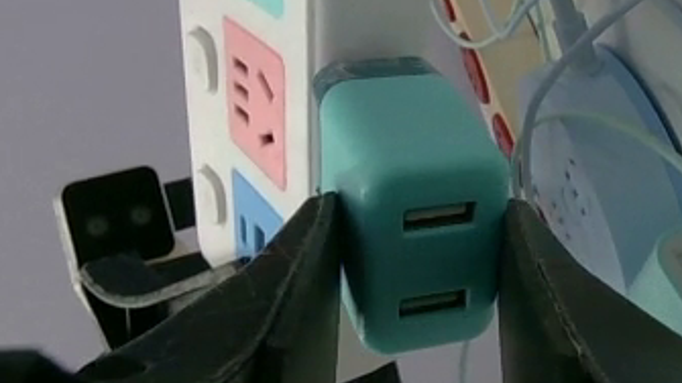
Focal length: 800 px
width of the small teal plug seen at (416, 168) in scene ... 28 mm
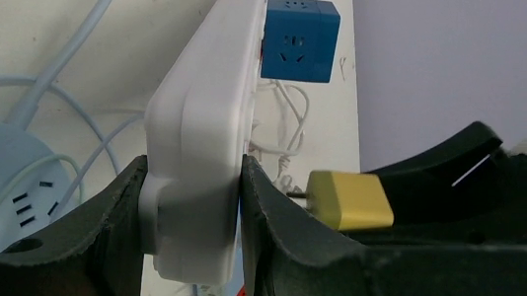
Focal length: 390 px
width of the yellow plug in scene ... 49 mm
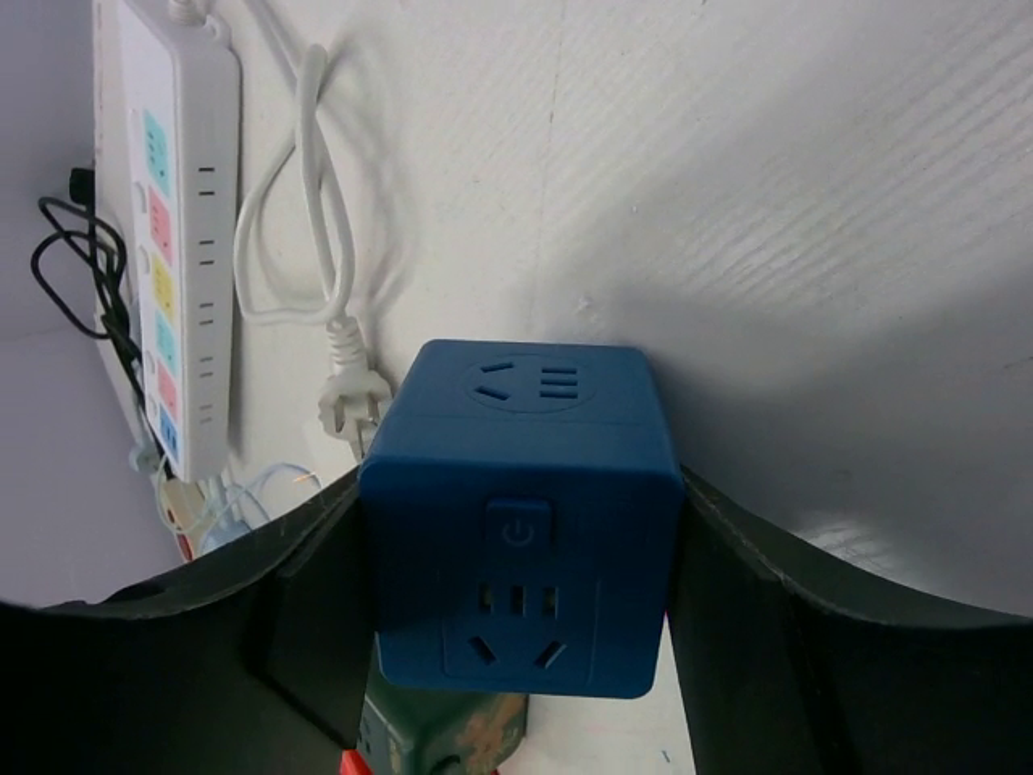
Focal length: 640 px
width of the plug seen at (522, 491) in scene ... 57 mm
